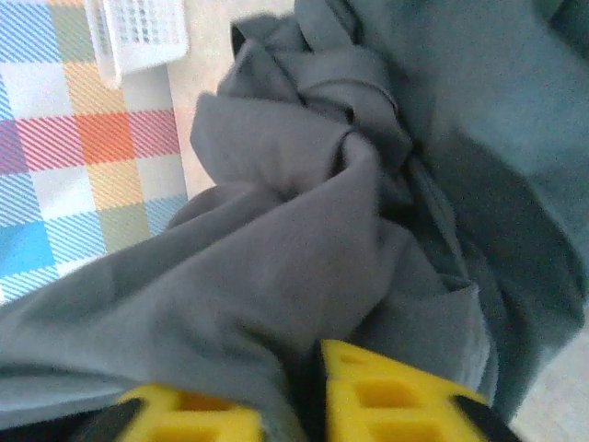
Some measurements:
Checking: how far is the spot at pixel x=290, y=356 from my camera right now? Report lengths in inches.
About 3.4 in.

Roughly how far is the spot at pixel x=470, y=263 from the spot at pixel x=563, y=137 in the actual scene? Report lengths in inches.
About 2.3 in.

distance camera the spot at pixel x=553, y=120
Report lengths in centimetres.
About 12.5 cm.

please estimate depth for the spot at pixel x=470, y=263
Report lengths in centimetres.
About 15.1 cm.

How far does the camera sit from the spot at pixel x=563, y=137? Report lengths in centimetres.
About 12.5 cm.

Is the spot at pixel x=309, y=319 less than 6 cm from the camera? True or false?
False.

